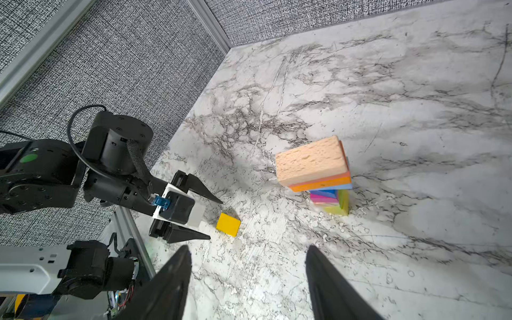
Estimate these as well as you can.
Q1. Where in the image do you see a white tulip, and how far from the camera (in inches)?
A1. not in the image

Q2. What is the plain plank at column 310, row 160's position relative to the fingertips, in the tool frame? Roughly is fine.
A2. right 2 in, up 0 in, forward 3 in

